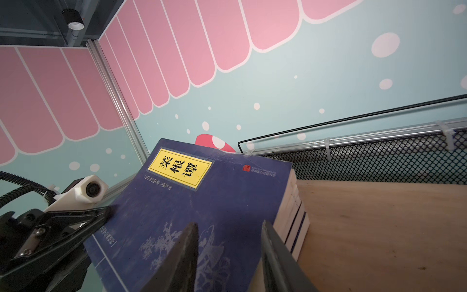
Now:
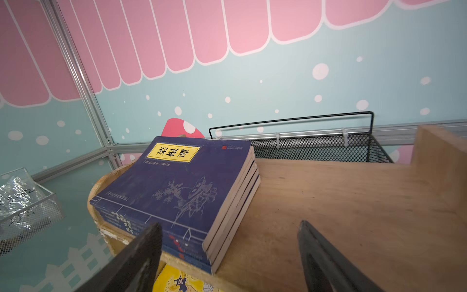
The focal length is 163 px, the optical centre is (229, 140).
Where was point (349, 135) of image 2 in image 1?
[457, 132]
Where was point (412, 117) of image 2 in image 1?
out of view
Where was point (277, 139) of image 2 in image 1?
[327, 148]
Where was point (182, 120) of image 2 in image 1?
[210, 136]
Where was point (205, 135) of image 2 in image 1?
[236, 150]
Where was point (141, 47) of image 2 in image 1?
[165, 68]
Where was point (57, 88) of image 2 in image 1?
[104, 119]
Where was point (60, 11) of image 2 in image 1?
[102, 52]
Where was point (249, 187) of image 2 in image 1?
[292, 239]
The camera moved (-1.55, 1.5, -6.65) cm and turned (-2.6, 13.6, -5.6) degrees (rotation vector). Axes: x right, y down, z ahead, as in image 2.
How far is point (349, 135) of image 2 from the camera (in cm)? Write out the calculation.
Match in image 1: (457, 132)
Lens distortion: small
With the camera's turn undone = (457, 132) rotated by (2.6, -13.6, 5.6) degrees = (370, 143)
Shift in x = 370 - 349 = 21 px
Pixels from centre = 370 - 229 = 141 px
Depth = (focal length * move right - pixels from centre * move ahead) / shift = (163 * (-1.55) - 141 * (-6.65)) / 21 = (-252.65 - (-937.65)) / 21 = 685 / 21 = 32.6 cm
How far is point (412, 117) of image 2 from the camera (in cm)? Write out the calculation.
Match in image 1: out of view, so can't triangulate
Depth by eye: about 32.1 cm
